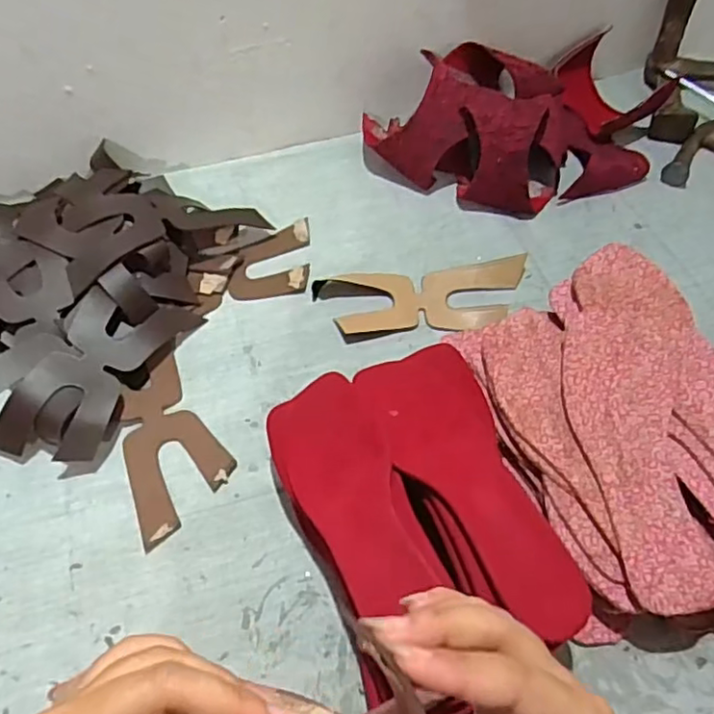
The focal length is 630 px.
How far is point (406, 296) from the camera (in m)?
0.621
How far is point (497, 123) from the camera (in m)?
0.671
